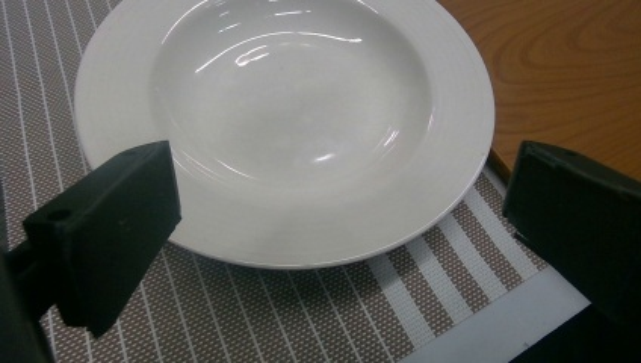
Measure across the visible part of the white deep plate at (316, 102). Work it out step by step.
True size ≈ 20.2 cm
Opposite edges: (79, 133), (492, 133)
Size in pixels = 492 - 79 = 413 px
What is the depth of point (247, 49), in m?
0.212
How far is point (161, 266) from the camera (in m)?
0.156
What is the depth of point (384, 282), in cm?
16.1
